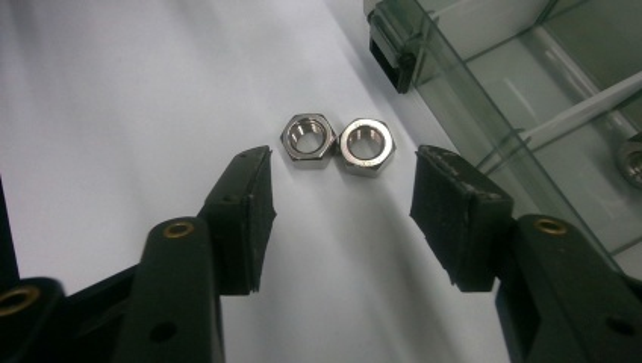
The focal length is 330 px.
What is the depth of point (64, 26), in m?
0.180
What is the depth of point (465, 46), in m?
0.133
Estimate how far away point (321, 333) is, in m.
0.124
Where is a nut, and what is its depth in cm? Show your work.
Location: (367, 142)
Opposite edges: (367, 120), (367, 176)
Span in pixels = 176 - 120 = 56 px
Actual span ~ 2.2 cm
Distance = focal length * actual span / span in pixels = 330 * 2.2 / 56 = 13.0 cm
